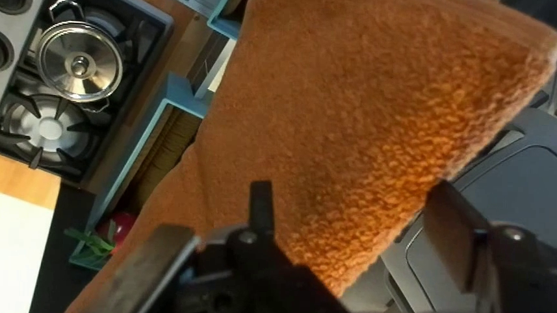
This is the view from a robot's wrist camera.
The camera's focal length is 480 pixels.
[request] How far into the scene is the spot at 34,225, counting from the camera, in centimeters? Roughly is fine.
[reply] 133 cm
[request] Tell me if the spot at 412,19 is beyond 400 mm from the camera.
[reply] no
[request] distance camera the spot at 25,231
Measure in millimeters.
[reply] 1331 mm
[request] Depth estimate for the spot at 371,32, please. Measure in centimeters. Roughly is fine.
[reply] 16 cm
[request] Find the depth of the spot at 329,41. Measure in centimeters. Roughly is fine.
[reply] 18 cm
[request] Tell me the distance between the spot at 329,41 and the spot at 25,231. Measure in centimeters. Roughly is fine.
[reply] 139 cm
